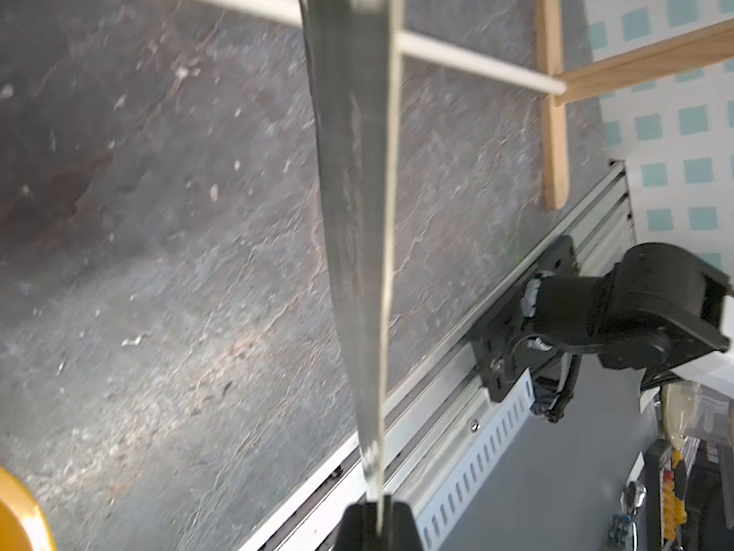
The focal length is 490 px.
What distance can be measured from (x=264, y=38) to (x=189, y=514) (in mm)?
230

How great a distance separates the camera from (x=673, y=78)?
1.912 feet

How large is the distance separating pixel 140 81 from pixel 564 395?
46.0cm

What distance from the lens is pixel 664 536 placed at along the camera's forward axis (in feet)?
2.37

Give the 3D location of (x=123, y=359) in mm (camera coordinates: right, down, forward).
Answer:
(-106, 34, 215)

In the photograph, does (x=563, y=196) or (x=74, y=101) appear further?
(x=563, y=196)

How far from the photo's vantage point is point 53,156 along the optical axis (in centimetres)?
19.5

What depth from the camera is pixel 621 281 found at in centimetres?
38.1

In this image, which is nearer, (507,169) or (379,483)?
(379,483)

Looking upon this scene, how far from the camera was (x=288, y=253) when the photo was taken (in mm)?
276

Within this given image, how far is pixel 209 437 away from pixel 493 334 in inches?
9.99

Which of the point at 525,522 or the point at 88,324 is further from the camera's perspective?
the point at 525,522

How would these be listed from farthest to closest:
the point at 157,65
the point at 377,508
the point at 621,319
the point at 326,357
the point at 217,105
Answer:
the point at 621,319 → the point at 326,357 → the point at 217,105 → the point at 157,65 → the point at 377,508

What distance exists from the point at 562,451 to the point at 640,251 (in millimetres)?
239

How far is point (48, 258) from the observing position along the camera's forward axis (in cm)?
19.5

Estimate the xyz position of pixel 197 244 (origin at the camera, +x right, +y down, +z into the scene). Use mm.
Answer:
(-82, -15, 237)

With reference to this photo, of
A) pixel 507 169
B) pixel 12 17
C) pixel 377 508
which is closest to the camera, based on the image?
pixel 377 508

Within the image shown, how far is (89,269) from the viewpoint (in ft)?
0.67

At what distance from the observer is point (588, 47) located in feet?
1.89

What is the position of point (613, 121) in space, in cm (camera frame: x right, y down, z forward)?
(33.1, -19.4, 64.8)

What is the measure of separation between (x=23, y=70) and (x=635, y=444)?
77.6cm

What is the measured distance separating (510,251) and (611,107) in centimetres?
32.9

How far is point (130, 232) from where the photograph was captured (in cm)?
21.5
